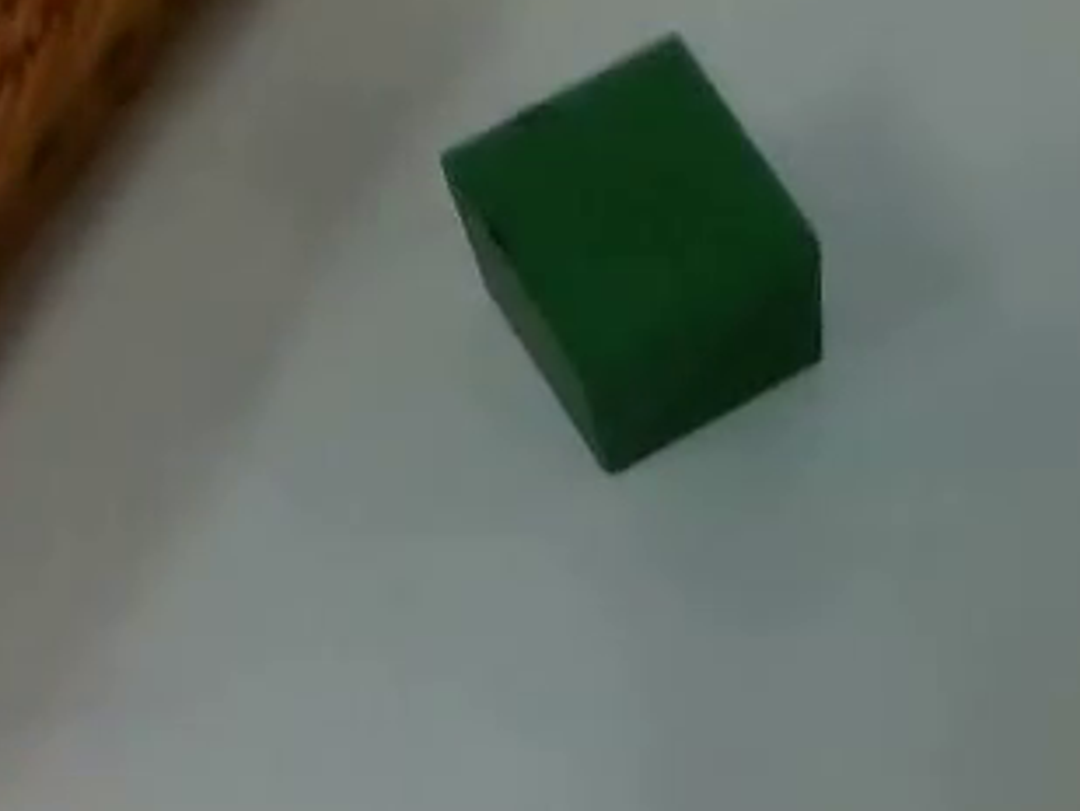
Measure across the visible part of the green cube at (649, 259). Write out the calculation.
Real size ≈ 6.4 cm
Edges: (556, 96), (733, 406)
Size in the image = sqrt((733 - 556)^2 + (406 - 96)^2) = 357 px
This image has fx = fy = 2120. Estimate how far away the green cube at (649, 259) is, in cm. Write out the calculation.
Distance = focal length * real size / size in the image = 2120 * 6.4 / 357 = 38.0 cm
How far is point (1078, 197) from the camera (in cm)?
42.1
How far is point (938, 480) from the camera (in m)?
0.40
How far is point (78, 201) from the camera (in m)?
0.42
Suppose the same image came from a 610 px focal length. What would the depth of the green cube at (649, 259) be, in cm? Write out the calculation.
Distance = focal length * real size / size in the image = 610 * 6.4 / 357 = 10.9 cm
